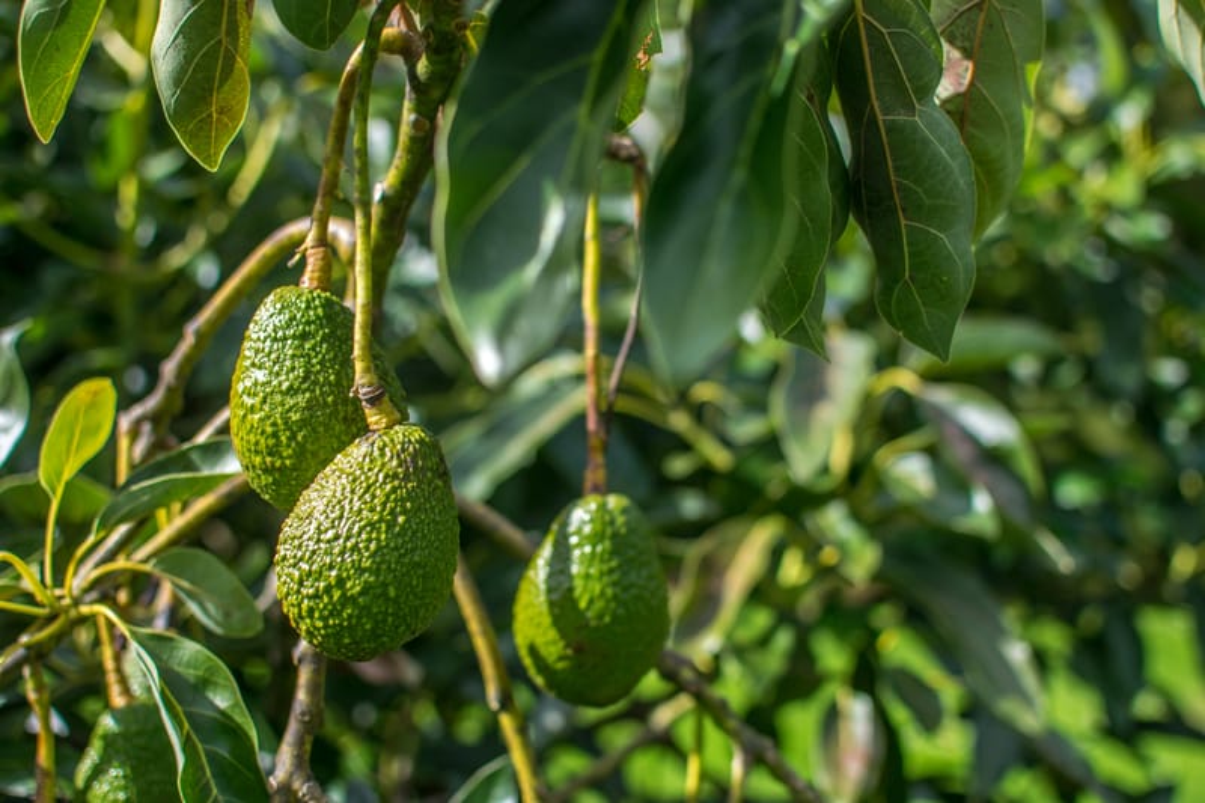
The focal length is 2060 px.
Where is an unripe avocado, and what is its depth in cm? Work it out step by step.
Location: (369, 544)
Edges: (330, 656), (417, 427)
Size in the image = sqrt((417 - 330)^2 + (656 - 427)^2) = 245 px
Real size ≈ 8.9 cm
Depth = focal length * real size / size in the image = 2060 * 8.9 / 245 = 74.8 cm
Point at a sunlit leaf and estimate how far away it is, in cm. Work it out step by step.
Location: (821, 404)
Edges: (796, 481), (845, 332)
Size in the image = sqrt((845 - 796)^2 + (481 - 332)^2) = 157 px
Real size ≈ 9.6 cm
Depth = focal length * real size / size in the image = 2060 * 9.6 / 157 = 126.0 cm
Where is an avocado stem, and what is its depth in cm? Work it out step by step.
Location: (591, 354)
Edges: (591, 195), (594, 493)
Size in the image = sqrt((594 - 591)^2 + (493 - 195)^2) = 298 px
Real size ≈ 12.9 cm
Depth = focal length * real size / size in the image = 2060 * 12.9 / 298 = 89.2 cm
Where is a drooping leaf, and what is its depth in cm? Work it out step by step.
Location: (812, 214)
Edges: (797, 341), (821, 45)
Size in the image = sqrt((821 - 797)^2 + (341 - 45)^2) = 297 px
Real size ≈ 10.9 cm
Depth = focal length * real size / size in the image = 2060 * 10.9 / 297 = 75.6 cm
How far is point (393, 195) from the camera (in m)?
0.81
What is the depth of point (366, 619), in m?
0.75
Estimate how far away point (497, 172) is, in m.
0.65
